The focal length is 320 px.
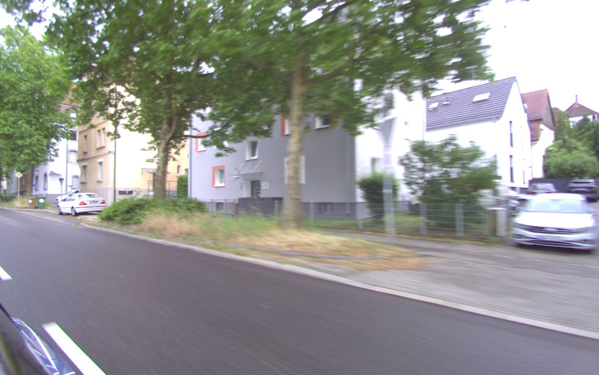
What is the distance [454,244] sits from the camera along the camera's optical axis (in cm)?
991

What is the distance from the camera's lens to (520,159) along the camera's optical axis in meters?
27.5

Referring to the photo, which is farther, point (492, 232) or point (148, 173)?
point (148, 173)

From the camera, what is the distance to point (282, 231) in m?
7.97

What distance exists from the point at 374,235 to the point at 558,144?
3638cm

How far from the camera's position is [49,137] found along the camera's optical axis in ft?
94.6

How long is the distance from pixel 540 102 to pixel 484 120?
16407 mm

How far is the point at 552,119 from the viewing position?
125 feet

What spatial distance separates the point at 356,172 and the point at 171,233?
9.65m

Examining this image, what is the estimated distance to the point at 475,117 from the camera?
25598 millimetres

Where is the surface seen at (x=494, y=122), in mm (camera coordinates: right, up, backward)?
(14803, 4769, -24625)

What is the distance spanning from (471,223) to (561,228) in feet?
9.06

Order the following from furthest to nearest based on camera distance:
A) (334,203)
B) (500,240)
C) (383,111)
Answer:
(334,203) > (500,240) > (383,111)

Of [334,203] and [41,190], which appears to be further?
[41,190]

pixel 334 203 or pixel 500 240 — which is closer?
pixel 500 240

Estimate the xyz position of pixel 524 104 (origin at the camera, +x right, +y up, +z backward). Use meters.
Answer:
(19.77, 7.09, -28.53)

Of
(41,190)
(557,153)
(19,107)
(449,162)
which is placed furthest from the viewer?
(41,190)

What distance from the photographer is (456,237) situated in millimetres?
10590

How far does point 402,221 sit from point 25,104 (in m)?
31.2

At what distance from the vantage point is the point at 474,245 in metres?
9.62

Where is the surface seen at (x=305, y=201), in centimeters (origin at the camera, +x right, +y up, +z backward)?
(34, -77, -1826)

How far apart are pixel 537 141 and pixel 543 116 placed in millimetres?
2832

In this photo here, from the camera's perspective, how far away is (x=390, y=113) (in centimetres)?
749
